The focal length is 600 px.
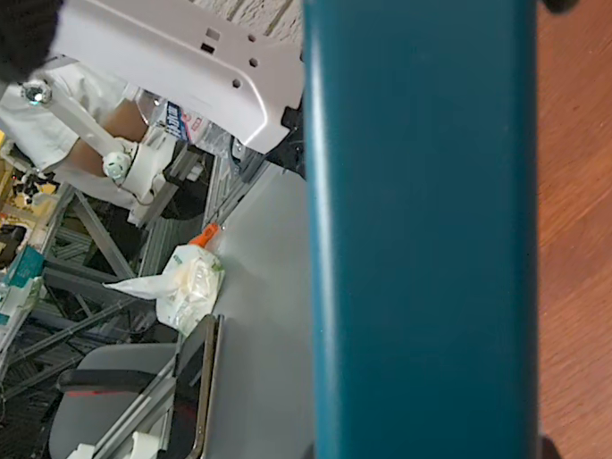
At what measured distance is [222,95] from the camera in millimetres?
450

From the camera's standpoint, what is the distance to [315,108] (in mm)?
70

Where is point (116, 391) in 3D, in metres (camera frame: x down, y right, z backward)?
(0.209, -0.256, -0.994)

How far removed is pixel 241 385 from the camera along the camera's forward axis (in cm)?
74.5

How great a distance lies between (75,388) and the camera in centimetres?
103.8

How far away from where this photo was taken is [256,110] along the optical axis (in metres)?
0.46

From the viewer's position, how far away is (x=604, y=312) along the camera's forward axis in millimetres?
321

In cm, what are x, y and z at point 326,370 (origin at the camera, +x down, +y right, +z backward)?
(1.5, 0.3, -7.6)

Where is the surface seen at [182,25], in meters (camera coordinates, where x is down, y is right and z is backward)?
(-0.134, -0.082, -0.436)

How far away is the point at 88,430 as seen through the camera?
43.08 inches

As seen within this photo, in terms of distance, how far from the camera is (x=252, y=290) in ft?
2.69

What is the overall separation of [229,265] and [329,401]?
34.53 inches

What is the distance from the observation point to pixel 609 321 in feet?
1.04
